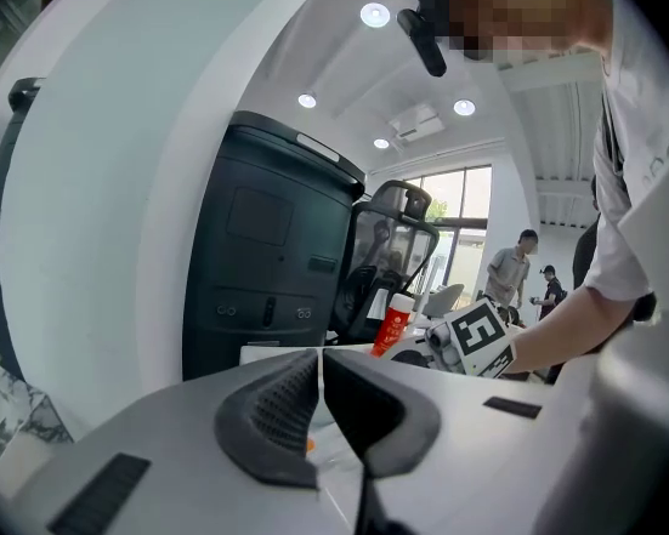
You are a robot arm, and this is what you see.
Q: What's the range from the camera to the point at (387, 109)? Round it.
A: Somewhere near 399 centimeters.
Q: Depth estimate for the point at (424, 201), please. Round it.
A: Depth: 81 centimeters.
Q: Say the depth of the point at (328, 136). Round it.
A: I'd say 493 centimeters.
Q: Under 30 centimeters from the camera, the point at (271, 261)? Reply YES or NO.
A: NO
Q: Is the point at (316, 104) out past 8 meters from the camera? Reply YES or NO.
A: NO
